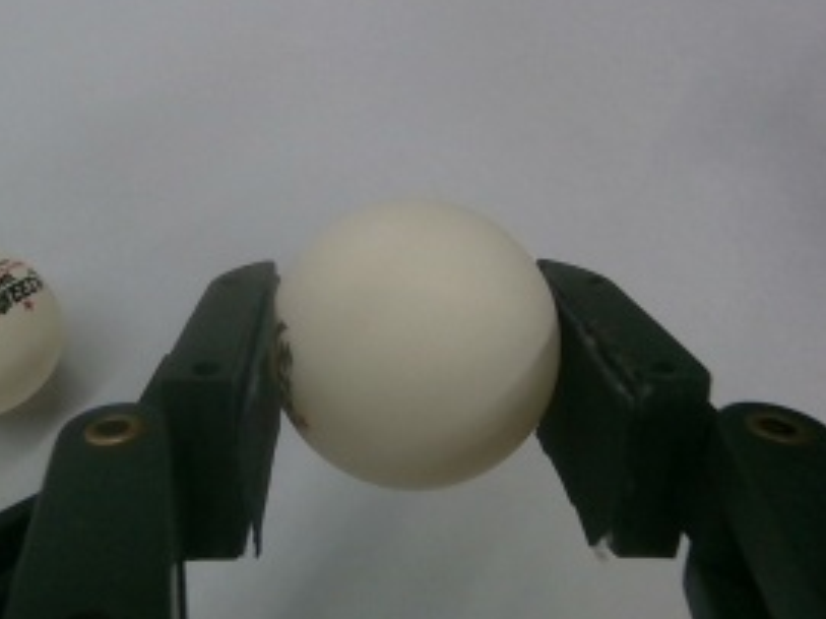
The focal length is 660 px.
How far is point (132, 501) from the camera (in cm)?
5.4
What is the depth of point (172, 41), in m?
0.246
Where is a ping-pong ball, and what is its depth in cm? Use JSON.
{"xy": [419, 336], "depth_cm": 7.0}
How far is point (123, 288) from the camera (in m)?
0.189
